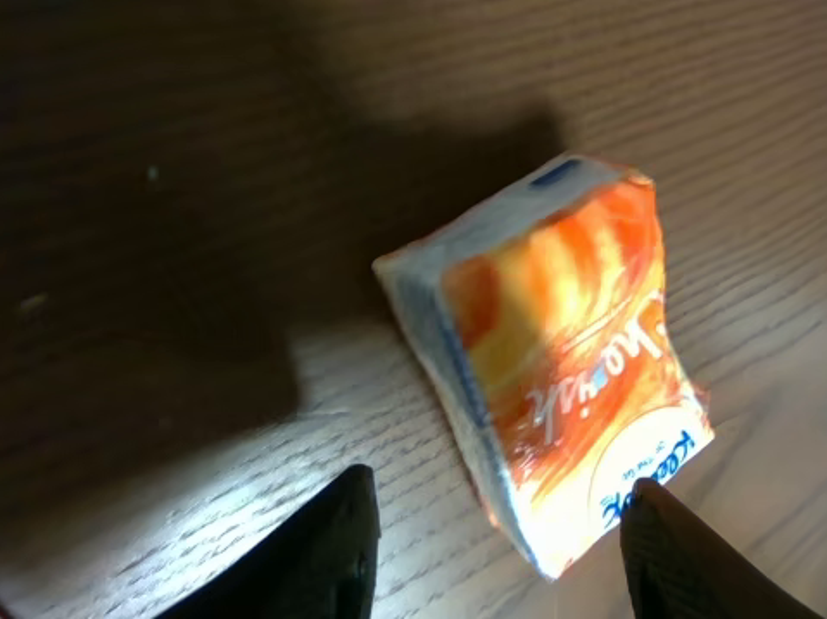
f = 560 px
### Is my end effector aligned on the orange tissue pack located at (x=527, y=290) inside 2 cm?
no

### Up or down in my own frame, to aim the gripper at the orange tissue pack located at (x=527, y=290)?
up

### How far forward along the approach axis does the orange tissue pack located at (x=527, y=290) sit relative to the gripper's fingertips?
around 1.4 cm

